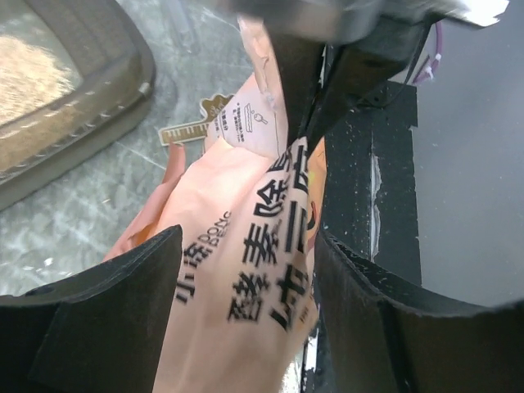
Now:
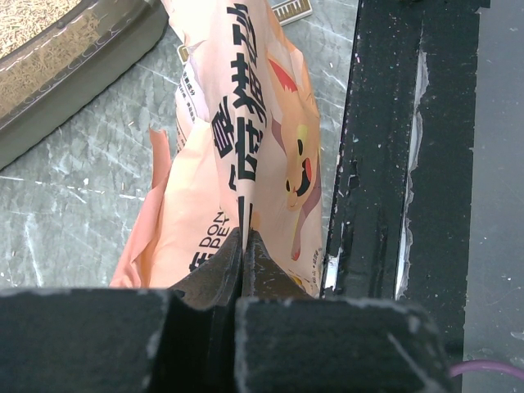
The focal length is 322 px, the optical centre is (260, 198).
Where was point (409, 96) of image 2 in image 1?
[366, 190]
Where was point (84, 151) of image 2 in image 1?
[49, 228]
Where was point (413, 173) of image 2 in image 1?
[375, 258]
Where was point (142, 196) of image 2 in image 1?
hidden
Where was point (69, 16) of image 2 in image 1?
[64, 100]
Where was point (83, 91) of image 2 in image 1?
[58, 167]
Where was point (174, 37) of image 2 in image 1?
[155, 119]
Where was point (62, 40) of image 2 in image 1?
[53, 121]
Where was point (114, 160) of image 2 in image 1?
[84, 238]
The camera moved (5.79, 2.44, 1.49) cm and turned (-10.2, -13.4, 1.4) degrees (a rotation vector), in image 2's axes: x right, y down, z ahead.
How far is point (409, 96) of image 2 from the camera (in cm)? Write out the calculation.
Same point in image 1: (366, 190)
Lens distortion: small
With the camera's turn undone = (366, 190) rotated by (10.2, 13.4, -1.4) degrees = (461, 123)
Disparity in x = 461 - 409 = 52 px
Pixels from centre = 461 - 260 = 201 px
Depth = (focal length * move right - pixels from centre * move ahead) / disparity = (322 * 5.79 - 201 * 1.49) / 52 = (1864.38 - 299.49) / 52 = 1564.89 / 52 = 30.1 cm
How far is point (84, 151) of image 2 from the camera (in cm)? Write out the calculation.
Same point in image 1: (49, 228)
Lens distortion: small
With the camera's turn undone = (49, 228) rotated by (10.2, 13.4, -1.4) degrees = (144, 174)
Disparity in x = 144 - 84 = 60 px
Pixels from centre = 144 - 260 = -116 px
Depth = (focal length * move right - pixels from centre * move ahead) / disparity = (322 * 5.79 - (-116) * 1.49) / 60 = (1864.38 - (-172.84)) / 60 = 2037.22 / 60 = 34.0 cm
